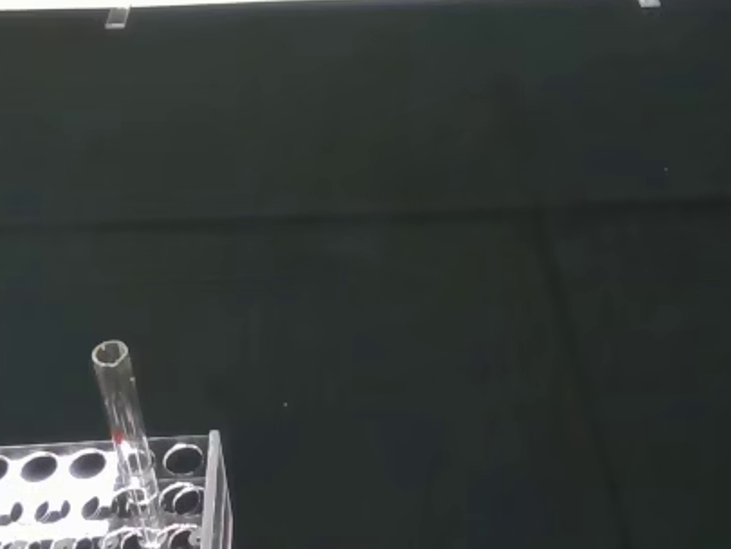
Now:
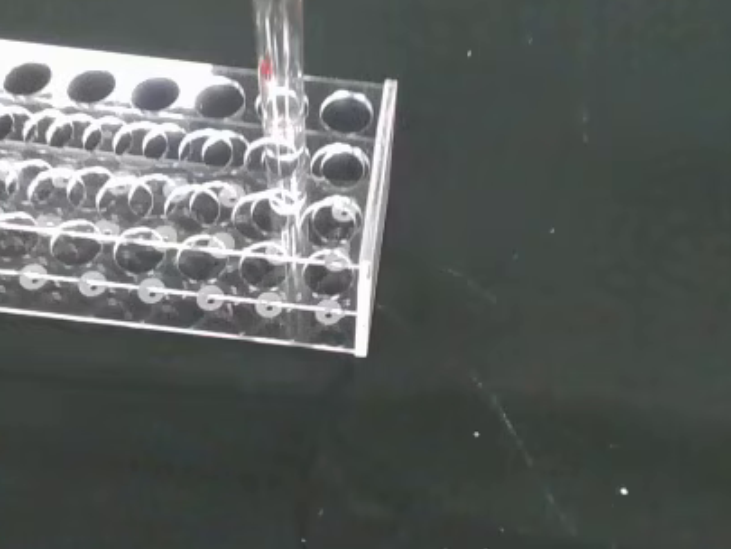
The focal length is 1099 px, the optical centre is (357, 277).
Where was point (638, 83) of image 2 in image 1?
[414, 407]
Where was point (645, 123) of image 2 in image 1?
[423, 436]
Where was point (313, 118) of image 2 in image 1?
[159, 467]
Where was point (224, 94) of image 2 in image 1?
[92, 460]
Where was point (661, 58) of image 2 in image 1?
[429, 387]
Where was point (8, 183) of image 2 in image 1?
out of view
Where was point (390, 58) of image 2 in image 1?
[226, 417]
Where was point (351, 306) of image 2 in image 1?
out of view
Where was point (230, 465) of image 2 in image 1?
out of view
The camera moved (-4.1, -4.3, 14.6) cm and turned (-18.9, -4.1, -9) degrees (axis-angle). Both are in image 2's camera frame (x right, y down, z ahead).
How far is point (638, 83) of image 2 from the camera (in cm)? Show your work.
Same point in image 1: (414, 407)
Lens distortion: small
Corrected for the turn = (414, 407) rotated by (18.9, 4.1, 9) degrees = (503, 55)
Parallax in x = 503 − 638 = -135 px
Pixels from centre = 503 − 357 = 146 px
Depth = (focal length × move right − pixels from centre × move ahead) / parallax = (1099 × (-4.1) − 146 × 14.6) / (-135) = (-4505.9 − 2131.6) / (-135) = -6637.5 / (-135) = 49.2 cm
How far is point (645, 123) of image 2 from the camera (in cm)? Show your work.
Same point in image 1: (423, 436)
Lens distortion: small
Corrected for the turn = (423, 436) rotated by (18.9, 4.1, 9) degrees = (506, 86)
Parallax in x = 506 − 645 = -139 px
Pixels from centre = 506 − 357 = 149 px
Depth = (focal length × move right − pixels from centre × move ahead) / parallax = (1099 × (-4.1) − 149 × 14.6) / (-139) = (-4505.9 − 2175.4) / (-139) = -6681.3 / (-139) = 48.1 cm
